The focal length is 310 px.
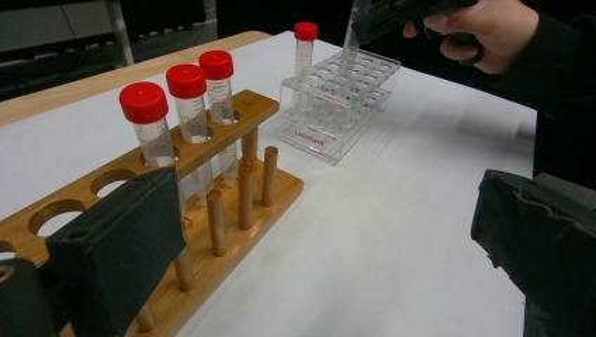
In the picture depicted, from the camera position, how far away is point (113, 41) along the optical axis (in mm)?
2021

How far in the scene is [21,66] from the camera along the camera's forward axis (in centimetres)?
168.6

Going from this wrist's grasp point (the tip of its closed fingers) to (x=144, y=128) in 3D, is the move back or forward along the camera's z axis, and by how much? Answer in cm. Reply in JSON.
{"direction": "forward", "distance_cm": 3.7}

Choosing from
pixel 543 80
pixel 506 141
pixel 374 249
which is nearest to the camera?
pixel 374 249

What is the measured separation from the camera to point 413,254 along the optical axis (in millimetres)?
251

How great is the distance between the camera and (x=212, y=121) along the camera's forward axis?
8.52 inches

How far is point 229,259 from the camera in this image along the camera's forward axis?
0.215m

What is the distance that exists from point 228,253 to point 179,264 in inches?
1.92

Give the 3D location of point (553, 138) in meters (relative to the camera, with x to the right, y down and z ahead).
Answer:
(0.917, -0.111, 1.088)

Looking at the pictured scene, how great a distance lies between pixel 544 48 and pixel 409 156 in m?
0.164

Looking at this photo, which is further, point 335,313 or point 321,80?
point 321,80

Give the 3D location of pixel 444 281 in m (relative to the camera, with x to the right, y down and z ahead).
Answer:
(0.113, 0.087, 0.234)

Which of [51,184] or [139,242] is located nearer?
[139,242]

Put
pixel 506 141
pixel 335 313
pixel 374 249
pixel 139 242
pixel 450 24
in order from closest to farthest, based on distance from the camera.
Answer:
pixel 139 242 → pixel 335 313 → pixel 374 249 → pixel 450 24 → pixel 506 141

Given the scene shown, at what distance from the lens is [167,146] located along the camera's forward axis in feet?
0.563

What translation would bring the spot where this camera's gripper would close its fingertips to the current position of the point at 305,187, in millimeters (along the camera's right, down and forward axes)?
(-2, 11, 188)

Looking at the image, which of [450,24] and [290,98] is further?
[290,98]

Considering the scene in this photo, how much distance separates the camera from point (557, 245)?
0.063 m

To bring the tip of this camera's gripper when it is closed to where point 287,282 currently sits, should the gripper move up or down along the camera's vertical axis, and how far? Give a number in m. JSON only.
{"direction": "down", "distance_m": 0.076}

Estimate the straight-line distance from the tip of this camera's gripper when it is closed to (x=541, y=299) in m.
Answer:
0.068

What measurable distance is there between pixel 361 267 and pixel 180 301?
13.2 centimetres

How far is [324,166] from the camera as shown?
1.085ft

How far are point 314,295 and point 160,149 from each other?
0.465 ft

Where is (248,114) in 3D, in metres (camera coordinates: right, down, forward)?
(-0.038, -0.041, 0.231)

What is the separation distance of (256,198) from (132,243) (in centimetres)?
19.8

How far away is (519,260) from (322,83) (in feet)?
0.911

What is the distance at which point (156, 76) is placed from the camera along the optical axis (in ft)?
1.470
